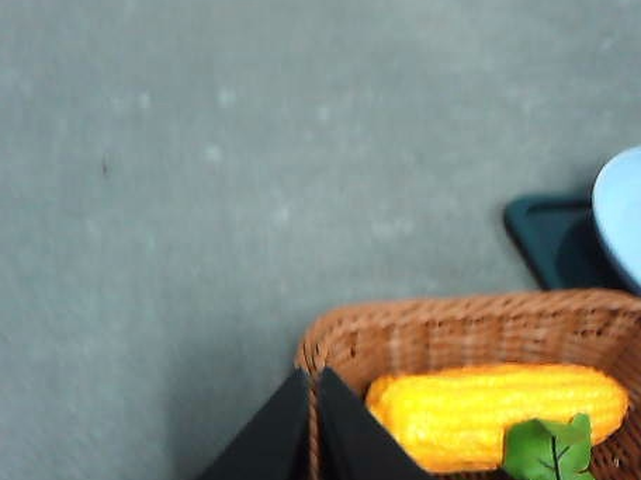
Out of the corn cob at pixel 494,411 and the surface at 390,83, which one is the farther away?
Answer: surface at 390,83
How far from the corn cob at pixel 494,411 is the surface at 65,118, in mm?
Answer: 391
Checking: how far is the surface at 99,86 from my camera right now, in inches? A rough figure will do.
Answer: 21
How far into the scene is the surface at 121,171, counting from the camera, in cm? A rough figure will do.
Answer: 46
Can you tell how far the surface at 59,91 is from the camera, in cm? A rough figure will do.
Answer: 53
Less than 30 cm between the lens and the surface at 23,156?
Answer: nope
